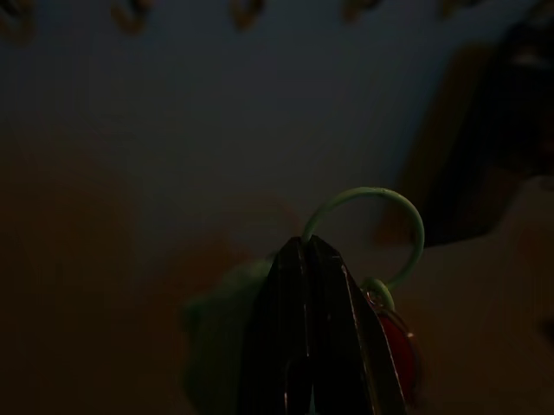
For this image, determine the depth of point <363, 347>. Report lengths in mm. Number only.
67

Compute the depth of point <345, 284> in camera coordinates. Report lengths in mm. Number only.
81

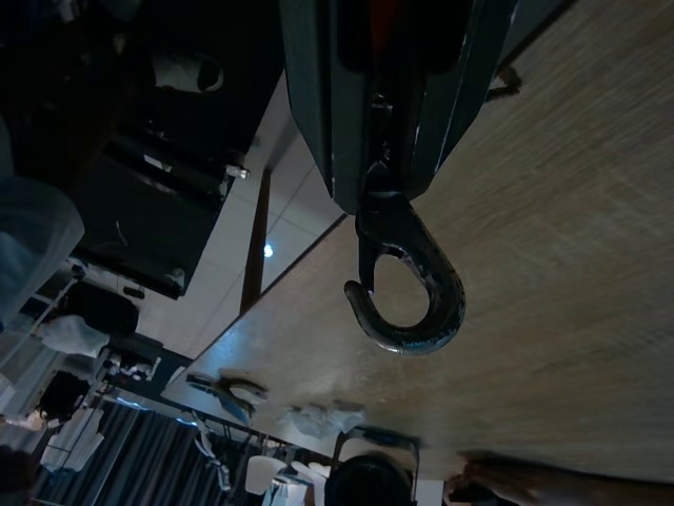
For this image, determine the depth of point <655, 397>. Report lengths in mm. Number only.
380

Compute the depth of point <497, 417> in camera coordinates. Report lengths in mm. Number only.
531

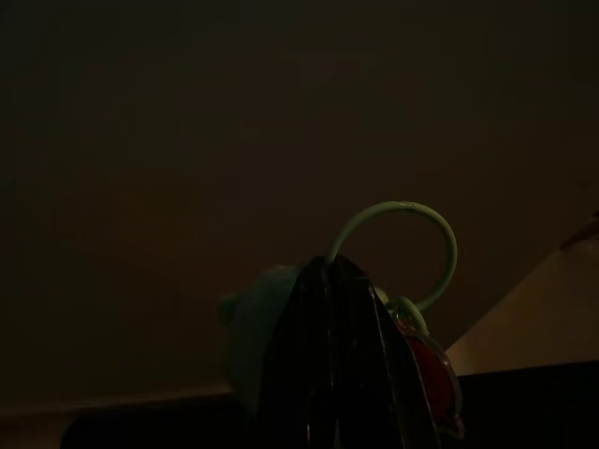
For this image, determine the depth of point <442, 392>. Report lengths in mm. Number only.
96

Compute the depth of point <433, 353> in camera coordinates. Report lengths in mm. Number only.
100

